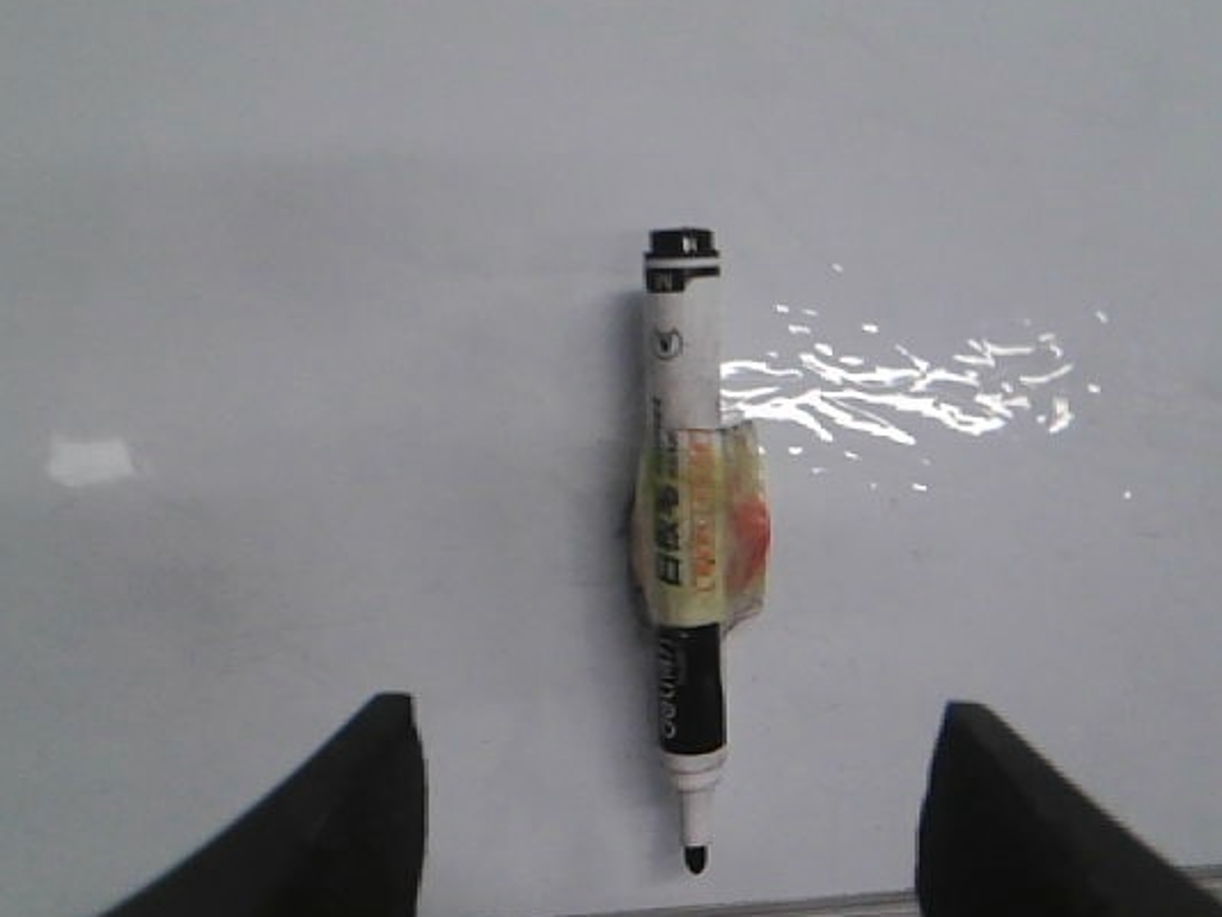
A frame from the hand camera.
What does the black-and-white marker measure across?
1.4 cm.
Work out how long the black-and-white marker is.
13.6 cm.
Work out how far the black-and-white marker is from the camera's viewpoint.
22.8 cm.
